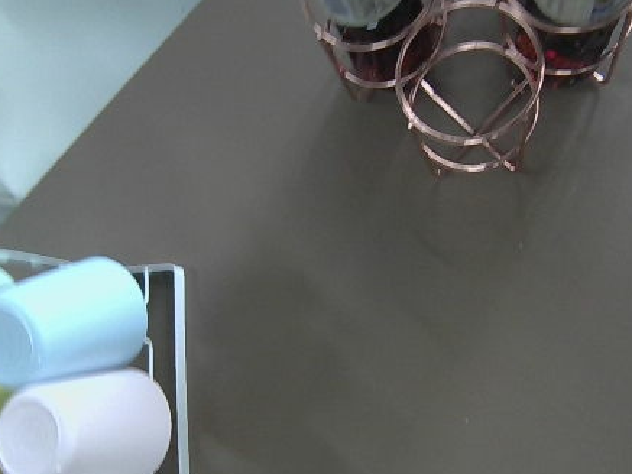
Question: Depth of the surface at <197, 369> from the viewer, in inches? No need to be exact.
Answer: 20 in, roughly.

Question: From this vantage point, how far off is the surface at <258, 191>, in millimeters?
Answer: Roughly 522 mm.

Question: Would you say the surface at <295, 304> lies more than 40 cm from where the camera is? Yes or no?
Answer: yes

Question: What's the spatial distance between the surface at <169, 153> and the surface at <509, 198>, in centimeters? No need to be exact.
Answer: The distance is about 27 cm.

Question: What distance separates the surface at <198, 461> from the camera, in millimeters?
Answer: 490 mm from the camera.

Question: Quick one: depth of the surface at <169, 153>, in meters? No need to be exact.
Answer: I'd say 0.55 m.

